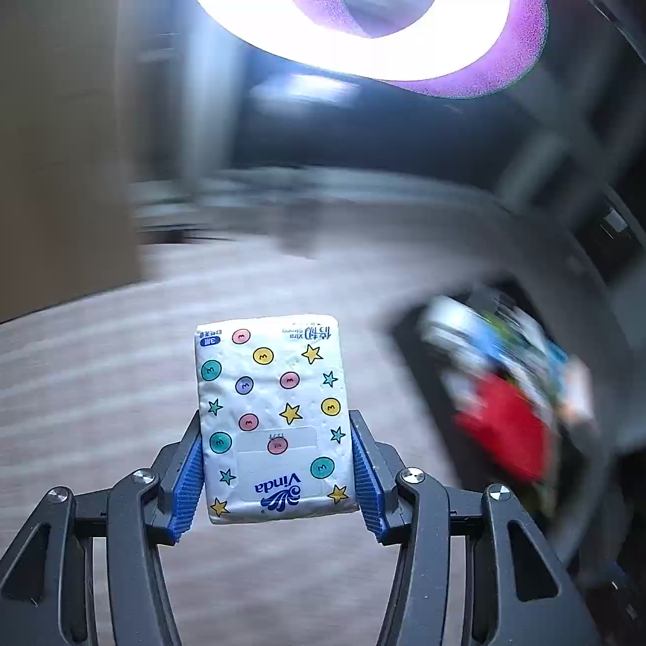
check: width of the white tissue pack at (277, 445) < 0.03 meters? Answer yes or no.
No
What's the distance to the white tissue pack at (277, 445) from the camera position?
~4 inches
